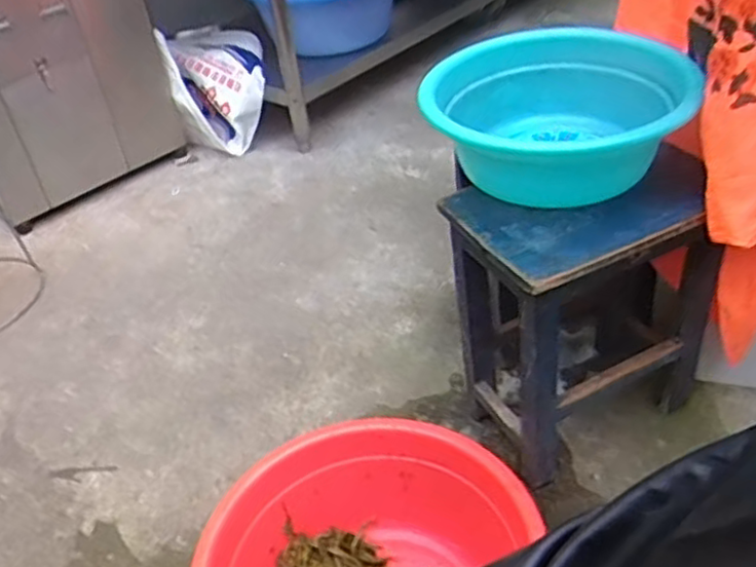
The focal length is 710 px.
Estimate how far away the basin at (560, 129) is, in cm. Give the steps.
Edge pixels: (416, 99), (702, 99)
Physical span: about 38.7 cm
Apparent span = 702 - 416 = 286 px
Distance = focal length * physical span / apparent span = 710 * 38.7 / 286 = 96.1 cm
